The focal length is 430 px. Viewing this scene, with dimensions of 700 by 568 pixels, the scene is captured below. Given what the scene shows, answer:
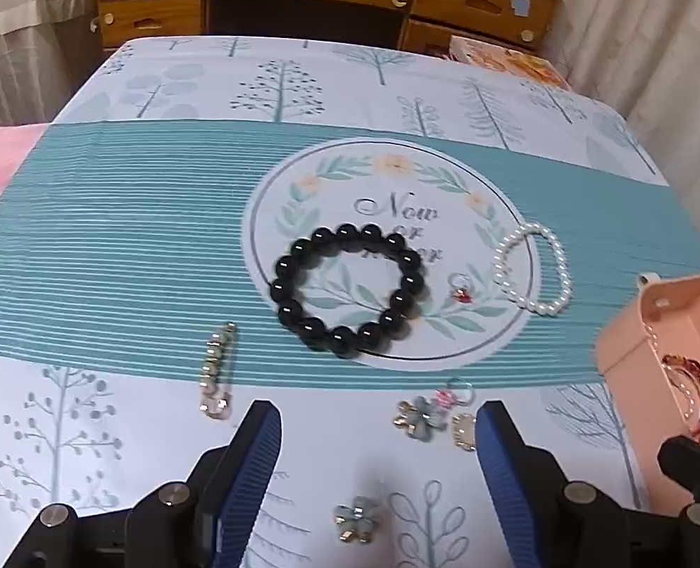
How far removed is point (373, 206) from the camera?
303 mm

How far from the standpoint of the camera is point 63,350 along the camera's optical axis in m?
0.207

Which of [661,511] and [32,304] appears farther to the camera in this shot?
[32,304]

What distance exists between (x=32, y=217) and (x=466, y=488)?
0.341 m

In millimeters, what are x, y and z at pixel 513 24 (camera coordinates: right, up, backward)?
(393, 649, -876)

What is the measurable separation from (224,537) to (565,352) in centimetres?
24.1

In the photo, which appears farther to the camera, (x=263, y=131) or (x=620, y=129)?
(x=620, y=129)

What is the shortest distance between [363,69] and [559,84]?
574 millimetres

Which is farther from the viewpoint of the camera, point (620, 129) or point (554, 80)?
point (554, 80)

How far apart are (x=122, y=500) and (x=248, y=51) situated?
0.451 m

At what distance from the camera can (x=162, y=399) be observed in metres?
0.202

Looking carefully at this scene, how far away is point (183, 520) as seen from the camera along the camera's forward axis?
7.1 centimetres

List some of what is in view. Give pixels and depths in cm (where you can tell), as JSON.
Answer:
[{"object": "pink box", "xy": [683, 310], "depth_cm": 27.9}, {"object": "white pearl bracelet", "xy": [534, 277]}, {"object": "small ring", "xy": [463, 291]}, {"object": "gold hair clip", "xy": [216, 369], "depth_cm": 21.5}, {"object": "teal band", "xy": [124, 241]}, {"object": "small flower earring", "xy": [356, 519], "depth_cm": 17.9}]

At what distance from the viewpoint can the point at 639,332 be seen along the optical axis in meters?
0.207

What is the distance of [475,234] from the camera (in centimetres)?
29.9

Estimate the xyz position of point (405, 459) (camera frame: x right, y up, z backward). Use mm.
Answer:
(27, -87, -201)

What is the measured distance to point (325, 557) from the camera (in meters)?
0.168

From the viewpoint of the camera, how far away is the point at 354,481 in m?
0.191
